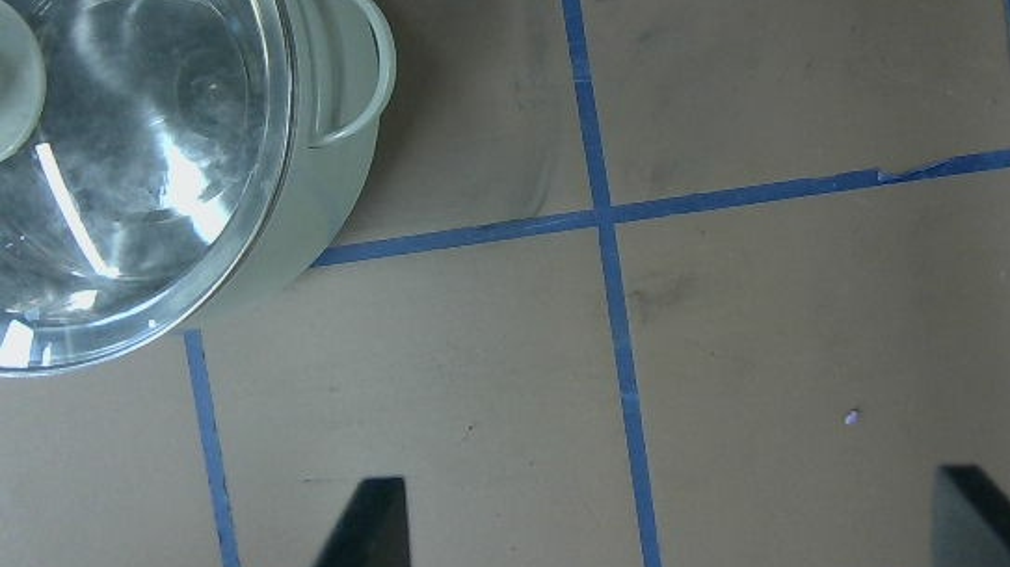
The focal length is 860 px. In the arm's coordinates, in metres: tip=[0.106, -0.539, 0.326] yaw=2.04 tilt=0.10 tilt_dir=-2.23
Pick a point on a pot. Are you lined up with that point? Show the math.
Pot: at (199, 64)
Spot straight below the gripper: (648, 273)
Offset right in the picture ≈ -0.223 m
Offset up in the picture ≈ 0.114 m
Picture right, in the arm's axes = (cos(yaw), sin(yaw)) = (cos(2.04), sin(2.04)) = (-0.452, 0.892)
Picture up, in the arm's axes = (-sin(yaw), cos(yaw)) = (-0.892, -0.452)
Move = offset right × picture right + offset up × picture up = -0.223 × (-0.452, 0.892) + 0.114 × (-0.892, -0.452) = (-0.001, -0.250) m
Target = tip + move = (0.106, -0.539) + (-0.001, -0.250) = (0.105, -0.789) m
Length of the move = √((-0.001)² + (-0.250)²) = 0.250 m
Lined up (within 0.02 m)? 0.250 ≥ 0.02, so no
